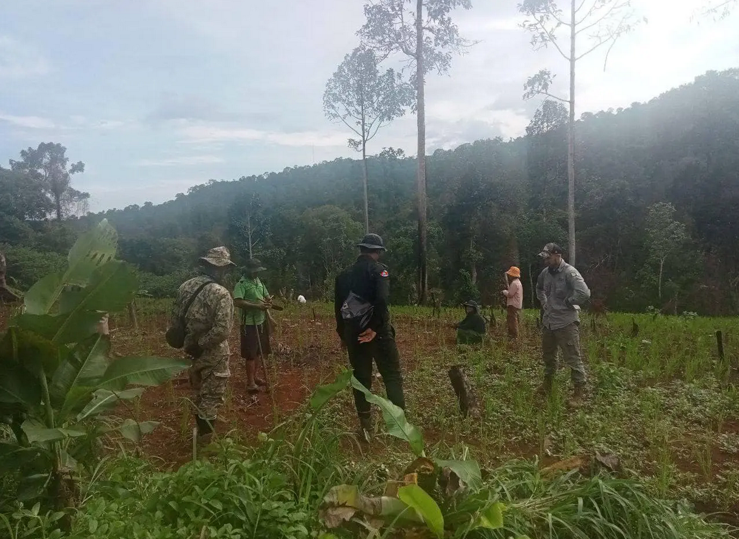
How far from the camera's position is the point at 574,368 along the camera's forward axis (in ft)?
17.0

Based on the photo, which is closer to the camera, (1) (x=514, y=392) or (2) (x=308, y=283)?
(1) (x=514, y=392)

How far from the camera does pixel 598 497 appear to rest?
219 cm

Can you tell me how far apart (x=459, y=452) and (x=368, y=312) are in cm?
141

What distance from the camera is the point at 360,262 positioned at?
4082 millimetres

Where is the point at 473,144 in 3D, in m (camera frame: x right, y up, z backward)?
(6.54, 7.86, -31.02)

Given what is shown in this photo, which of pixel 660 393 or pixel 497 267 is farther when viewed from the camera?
pixel 497 267

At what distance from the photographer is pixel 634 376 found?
5.98 m

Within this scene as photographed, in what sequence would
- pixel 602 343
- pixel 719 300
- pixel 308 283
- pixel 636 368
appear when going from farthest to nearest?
pixel 308 283, pixel 719 300, pixel 602 343, pixel 636 368

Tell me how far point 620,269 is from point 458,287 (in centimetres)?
948

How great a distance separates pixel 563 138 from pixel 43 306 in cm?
2787

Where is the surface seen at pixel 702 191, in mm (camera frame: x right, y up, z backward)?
(18156, 4253, -26828)

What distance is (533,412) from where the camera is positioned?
4859 mm

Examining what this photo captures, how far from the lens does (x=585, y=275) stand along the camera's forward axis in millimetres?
27656

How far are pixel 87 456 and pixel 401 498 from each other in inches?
52.8

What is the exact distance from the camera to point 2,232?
74.4ft

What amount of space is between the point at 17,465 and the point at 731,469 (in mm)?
4493

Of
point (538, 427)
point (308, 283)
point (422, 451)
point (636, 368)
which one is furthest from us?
point (308, 283)

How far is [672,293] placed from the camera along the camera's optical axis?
23750 mm

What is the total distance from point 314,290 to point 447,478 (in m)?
31.1

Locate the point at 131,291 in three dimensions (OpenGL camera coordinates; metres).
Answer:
(-0.99, -0.09, -2.05)

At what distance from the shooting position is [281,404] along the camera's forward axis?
5.21 meters

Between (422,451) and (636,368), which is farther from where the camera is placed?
(636,368)
